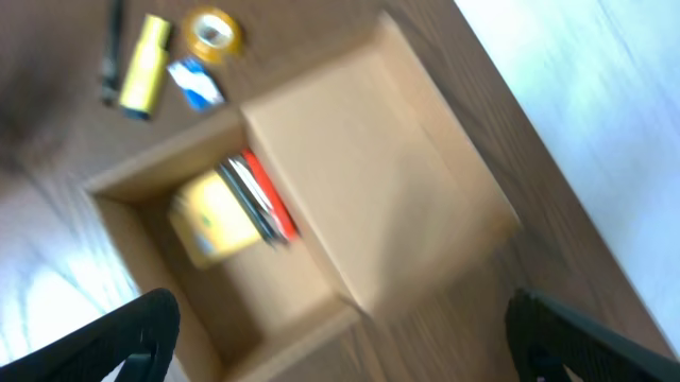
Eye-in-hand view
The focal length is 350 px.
[INFO] point column 201, row 143 z-depth: 29cm.
[INFO] point column 474, row 129 distance from viewpoint: 44cm.
[INFO] nearer to lens (point column 575, row 189 / point column 604, row 346): Point column 604, row 346.
[INFO] distance from point column 528, row 76 to point column 387, row 71: 23cm.
